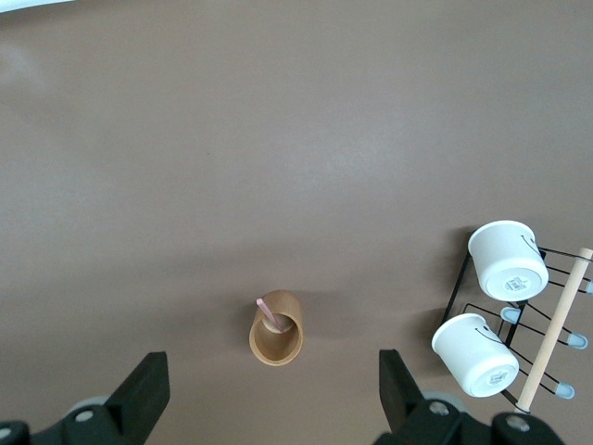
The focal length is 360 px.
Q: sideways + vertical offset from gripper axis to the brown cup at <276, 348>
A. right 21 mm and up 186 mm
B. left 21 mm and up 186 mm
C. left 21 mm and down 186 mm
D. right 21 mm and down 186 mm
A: C.
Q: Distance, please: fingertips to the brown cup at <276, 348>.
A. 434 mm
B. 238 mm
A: A.
